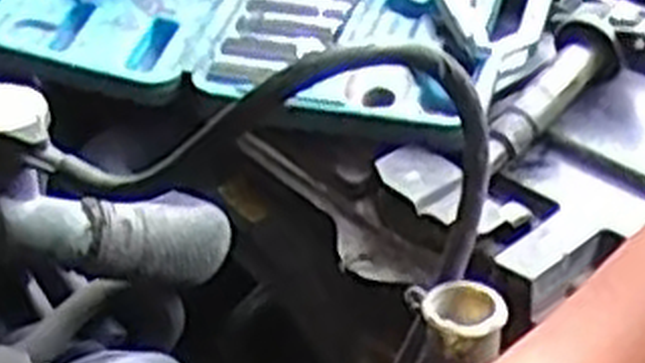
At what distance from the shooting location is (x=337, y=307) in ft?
2.347

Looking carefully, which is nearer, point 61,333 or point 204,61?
point 61,333

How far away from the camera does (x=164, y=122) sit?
0.711 m

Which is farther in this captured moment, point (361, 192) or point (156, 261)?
point (361, 192)

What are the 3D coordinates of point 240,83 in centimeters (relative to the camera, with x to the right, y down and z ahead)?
(-4.9, -5.8, 68.1)

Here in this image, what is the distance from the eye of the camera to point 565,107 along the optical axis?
657 millimetres

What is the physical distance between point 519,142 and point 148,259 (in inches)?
8.39

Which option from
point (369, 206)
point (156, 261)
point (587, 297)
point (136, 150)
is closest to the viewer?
point (587, 297)

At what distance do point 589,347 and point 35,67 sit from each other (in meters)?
0.463

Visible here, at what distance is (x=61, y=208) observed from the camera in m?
0.567

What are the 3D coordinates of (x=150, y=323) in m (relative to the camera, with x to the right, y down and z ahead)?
(-0.097, 0.080, 0.645)

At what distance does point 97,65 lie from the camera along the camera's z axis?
707mm

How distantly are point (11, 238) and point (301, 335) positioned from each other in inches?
8.68

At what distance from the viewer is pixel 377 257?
627mm

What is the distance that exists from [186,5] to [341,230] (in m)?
0.203

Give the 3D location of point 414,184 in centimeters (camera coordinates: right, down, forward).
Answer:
(5.0, 0.2, 62.1)

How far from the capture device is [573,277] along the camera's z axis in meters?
0.581

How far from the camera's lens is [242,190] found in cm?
70.2

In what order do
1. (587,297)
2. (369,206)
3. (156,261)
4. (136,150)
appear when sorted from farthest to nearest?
(136,150) > (369,206) > (156,261) > (587,297)

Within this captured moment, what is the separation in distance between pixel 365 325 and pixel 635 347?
40.2 cm

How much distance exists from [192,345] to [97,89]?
0.169 meters

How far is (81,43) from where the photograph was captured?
2.360ft
